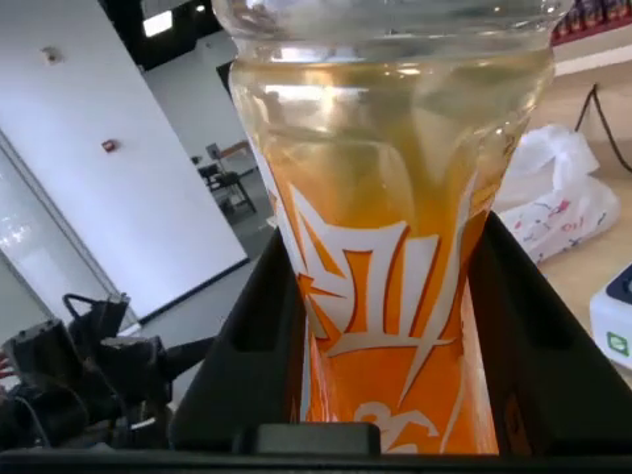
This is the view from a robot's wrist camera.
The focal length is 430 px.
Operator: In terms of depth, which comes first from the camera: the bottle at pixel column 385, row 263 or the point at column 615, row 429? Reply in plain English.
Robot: The point at column 615, row 429 is closest.
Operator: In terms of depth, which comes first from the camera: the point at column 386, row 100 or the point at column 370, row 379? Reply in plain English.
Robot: The point at column 386, row 100 is closest.
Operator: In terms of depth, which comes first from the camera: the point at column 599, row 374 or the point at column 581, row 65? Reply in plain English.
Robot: The point at column 599, row 374 is closest.
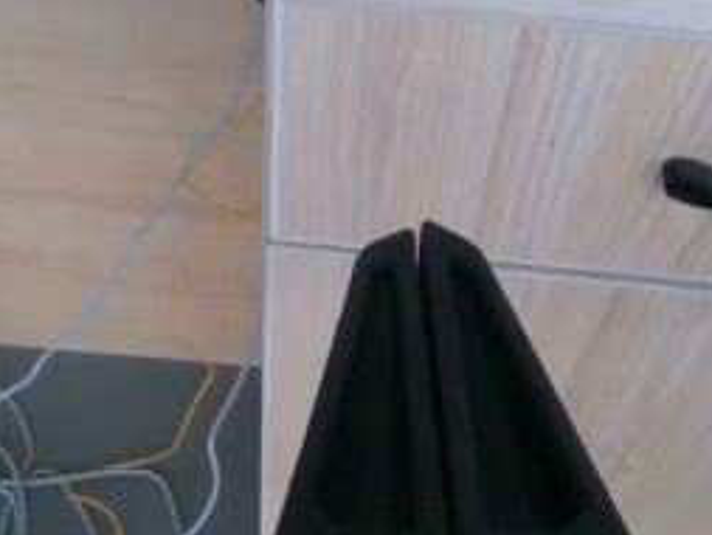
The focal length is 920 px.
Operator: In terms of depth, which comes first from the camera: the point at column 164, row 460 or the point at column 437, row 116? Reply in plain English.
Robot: The point at column 437, row 116 is closest.
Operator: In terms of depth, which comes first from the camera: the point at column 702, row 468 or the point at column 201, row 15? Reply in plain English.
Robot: The point at column 702, row 468 is closest.
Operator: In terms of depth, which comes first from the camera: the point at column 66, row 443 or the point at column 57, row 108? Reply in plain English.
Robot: The point at column 57, row 108 is closest.
